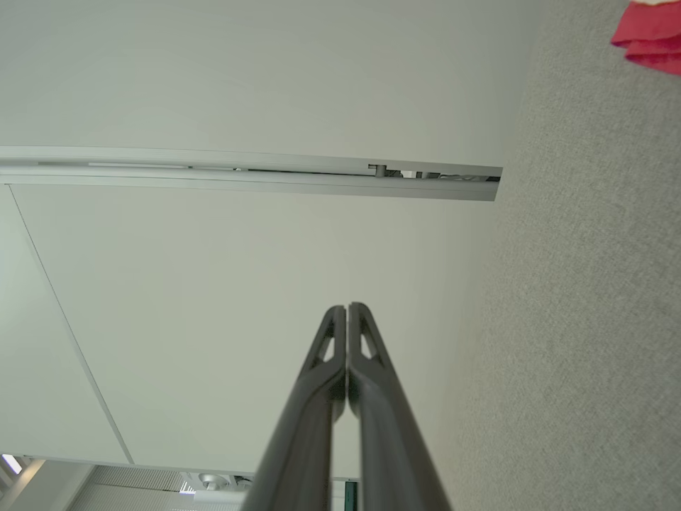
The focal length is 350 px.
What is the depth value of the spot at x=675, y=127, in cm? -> About 15.3 cm.
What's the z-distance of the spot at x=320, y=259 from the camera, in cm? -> It's roughly 69.9 cm from the lens.
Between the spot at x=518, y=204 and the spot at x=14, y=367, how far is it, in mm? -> That's roughly 1179 mm.
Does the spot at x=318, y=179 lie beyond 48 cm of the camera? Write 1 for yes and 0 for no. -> 1
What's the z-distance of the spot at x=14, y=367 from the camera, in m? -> The camera is 0.868 m from the spot at x=14, y=367.
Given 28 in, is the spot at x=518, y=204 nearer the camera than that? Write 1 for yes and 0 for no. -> 1
